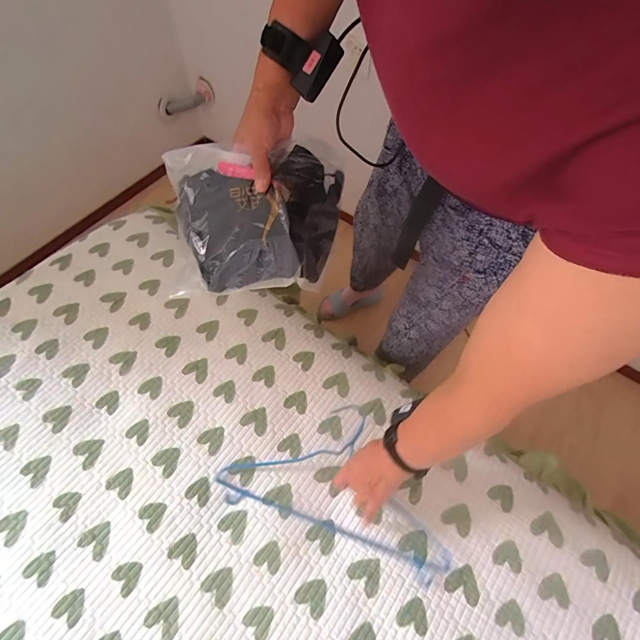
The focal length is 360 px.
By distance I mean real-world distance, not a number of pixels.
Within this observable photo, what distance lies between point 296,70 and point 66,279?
67.4 centimetres

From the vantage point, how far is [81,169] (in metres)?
1.300

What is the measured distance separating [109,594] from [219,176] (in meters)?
0.642

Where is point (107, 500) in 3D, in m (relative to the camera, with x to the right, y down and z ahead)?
(-0.358, 0.304, 0.606)

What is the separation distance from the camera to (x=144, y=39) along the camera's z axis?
120.6 centimetres

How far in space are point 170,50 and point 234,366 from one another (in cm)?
129.1

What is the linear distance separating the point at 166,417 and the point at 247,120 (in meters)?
0.527

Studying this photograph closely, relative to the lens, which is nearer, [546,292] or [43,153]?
[546,292]

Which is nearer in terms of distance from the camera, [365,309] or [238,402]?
[238,402]

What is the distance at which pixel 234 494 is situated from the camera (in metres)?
0.618

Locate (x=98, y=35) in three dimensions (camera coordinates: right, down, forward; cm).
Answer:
(-64.8, -83.2, 105.1)

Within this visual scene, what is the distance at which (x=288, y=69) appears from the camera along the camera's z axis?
43.9 cm

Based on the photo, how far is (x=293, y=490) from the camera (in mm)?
622

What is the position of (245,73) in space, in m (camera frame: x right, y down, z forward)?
(-0.346, -1.138, 1.664)

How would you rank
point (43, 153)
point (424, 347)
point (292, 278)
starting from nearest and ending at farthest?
point (292, 278)
point (424, 347)
point (43, 153)

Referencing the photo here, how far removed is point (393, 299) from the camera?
1.234 meters

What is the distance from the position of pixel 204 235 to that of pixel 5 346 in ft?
1.734

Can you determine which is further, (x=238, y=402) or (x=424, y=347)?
(x=424, y=347)

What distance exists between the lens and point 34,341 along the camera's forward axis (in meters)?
0.729

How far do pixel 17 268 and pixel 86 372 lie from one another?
3.106 feet

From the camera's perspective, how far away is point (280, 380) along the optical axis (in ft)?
2.351

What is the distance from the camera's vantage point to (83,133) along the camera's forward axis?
120.9cm

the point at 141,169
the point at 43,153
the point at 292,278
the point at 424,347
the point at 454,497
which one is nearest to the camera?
the point at 292,278
